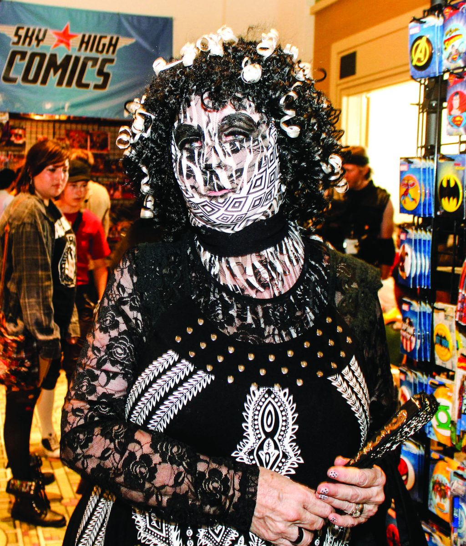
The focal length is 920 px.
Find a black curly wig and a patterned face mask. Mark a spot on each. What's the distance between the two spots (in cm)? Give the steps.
Black curly wig: at (234, 90), depth: about 155.1 cm
Patterned face mask: at (226, 164), depth: about 152.9 cm
Difference across the image: about 12.8 cm
Depth difference = 155.1 - 152.9 = 2.2 cm
Total distance = sqrt(difference across the image^2 + depth difference^2) = sqrt(12.8^2 + 2.2^2) = 13.0 cm
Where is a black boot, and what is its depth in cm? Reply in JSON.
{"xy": [32, 504], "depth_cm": 276.4}
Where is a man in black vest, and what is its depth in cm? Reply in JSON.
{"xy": [361, 215], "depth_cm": 369.8}
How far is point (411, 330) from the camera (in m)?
2.215
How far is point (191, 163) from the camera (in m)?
1.537
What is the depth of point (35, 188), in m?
2.864
